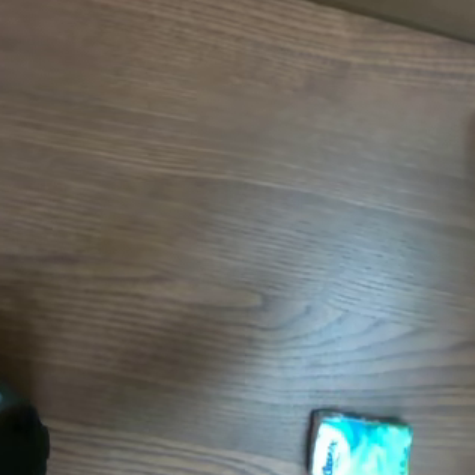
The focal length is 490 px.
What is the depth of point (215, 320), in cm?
38.5
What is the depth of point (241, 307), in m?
0.388
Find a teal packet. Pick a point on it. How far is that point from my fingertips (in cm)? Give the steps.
Where the fingertips would meet: pixel (290, 434), depth ≈ 9.5 cm
Teal packet: pixel (361, 451), depth ≈ 36.3 cm
Forward = object depth - fingertip depth = 36.3 - 9.5 = 26.8 cm
Right of the fingertips ≈ 5.0 cm
Down from the fingertips ≈ 10.8 cm
Distance = √(forward² + right² + down²) = √(26.8² + 5.0² + 10.8²) = 29.3 cm
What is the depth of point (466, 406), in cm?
40.0
